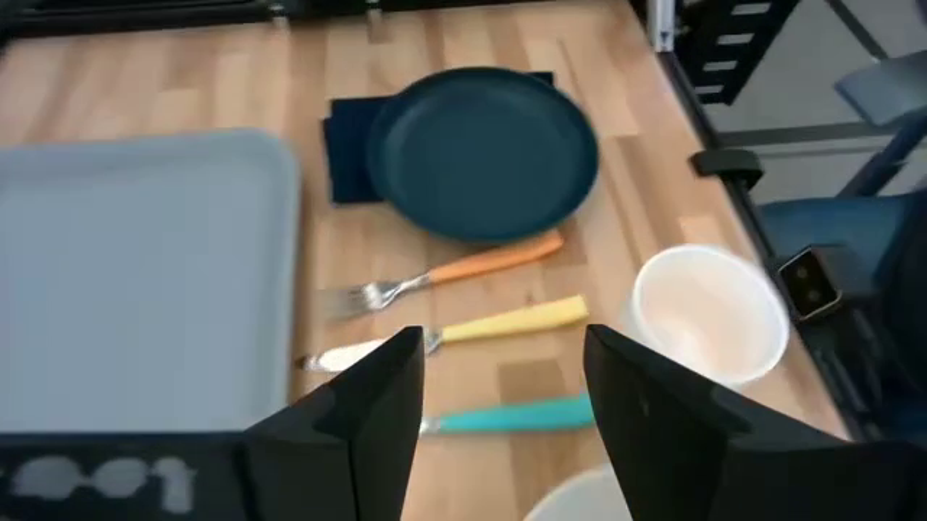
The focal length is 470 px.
Q1. Measured only along the gripper's pointing direction, how far away from the fingertips is the white cup near (706, 316) in inches? Number only.
A1. 5.9

Q2. What lateral offset do the fingertips have to make up to be aligned with the dark navy napkin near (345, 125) in inches?
A2. 5.1 to the left

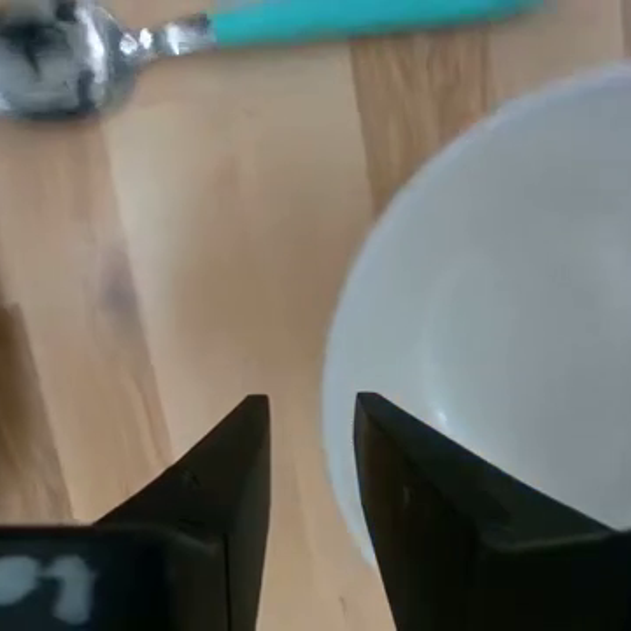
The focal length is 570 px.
Q3. Measured only along the gripper's pointing direction, how far away from the fingertips is the teal-handled spoon in inches? Number only.
A3. 4.0

Q4. What lateral offset do the fingertips have to make up to be aligned with the teal-handled spoon in inches?
A4. 3.2 to the left

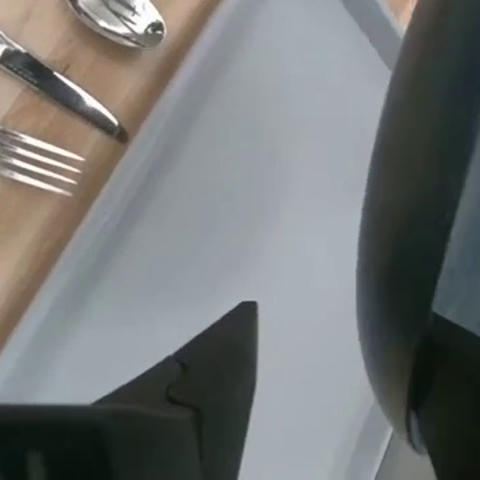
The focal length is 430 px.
Q5. Measured only along the gripper's pointing direction, how far away from the fingertips is the spoon in inches? Number only.
A5. 7.0

Q6. What lateral offset do the fingertips have to make up to be aligned with the spoon in inches?
A6. 4.0 to the left

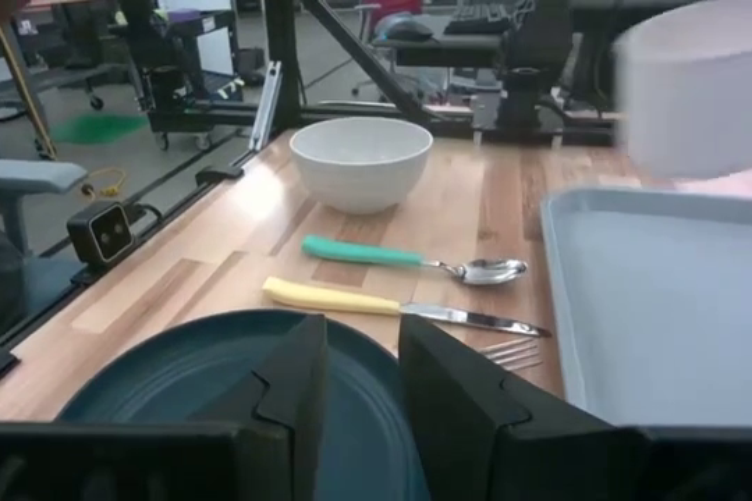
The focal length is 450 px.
Q7. Measured only along the gripper's pointing direction, how far away from the fingertips is the dark navy round plate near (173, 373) in inches? Number only.
A7. 5.6

Q8. What lateral offset do the fingertips have to make up to be aligned with the dark navy round plate in inches?
A8. 4.0 to the left

